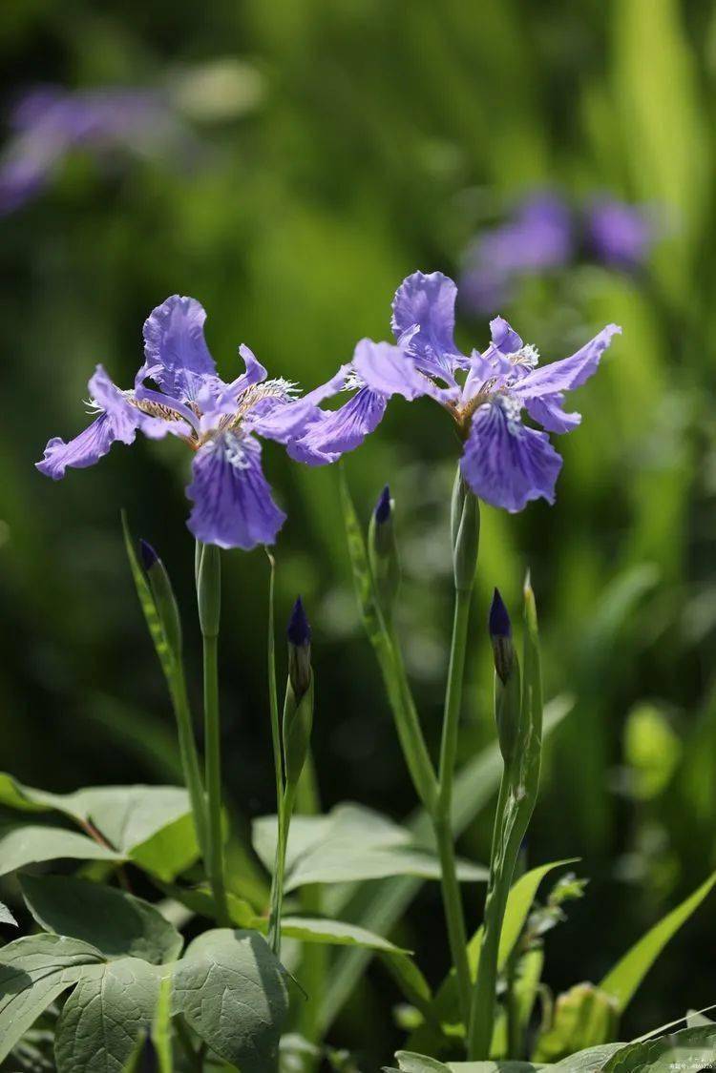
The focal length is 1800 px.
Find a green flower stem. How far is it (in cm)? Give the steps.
Location: (446, 800)
Edges: (455, 591), (465, 1022)
Size in pixels = √((465 - 455)² + (1022 - 591)²) = 431 px
True size ≈ 16.8 cm
Distance = focal length · true size / size in pixels = 1800 · 16.8 / 431 = 70.2 cm
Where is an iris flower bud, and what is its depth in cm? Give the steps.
Location: (299, 697)
Edges: (294, 788), (301, 601)
Size in pixels = √((301 - 294)² + (788 - 601)²) = 187 px
True size ≈ 7.0 cm
Distance = focal length · true size / size in pixels = 1800 · 7.0 / 187 = 67.4 cm
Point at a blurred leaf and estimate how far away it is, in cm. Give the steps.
Location: (100, 918)
Edges: (20, 886), (179, 949)
Size in pixels = √((179 - 20)² + (949 - 886)²) = 171 px
True size ≈ 6.5 cm
Distance = focal length · true size / size in pixels = 1800 · 6.5 / 171 = 68.4 cm
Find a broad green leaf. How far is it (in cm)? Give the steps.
Location: (404, 890)
Edges: (320, 1021), (555, 700)
Size in pixels = √((555 - 320)² + (1021 - 700)²) = 398 px
True size ≈ 19.2 cm
Distance = focal length · true size / size in pixels = 1800 · 19.2 / 398 = 86.8 cm
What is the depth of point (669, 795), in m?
1.018
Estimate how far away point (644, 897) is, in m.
1.018
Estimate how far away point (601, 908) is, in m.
1.049
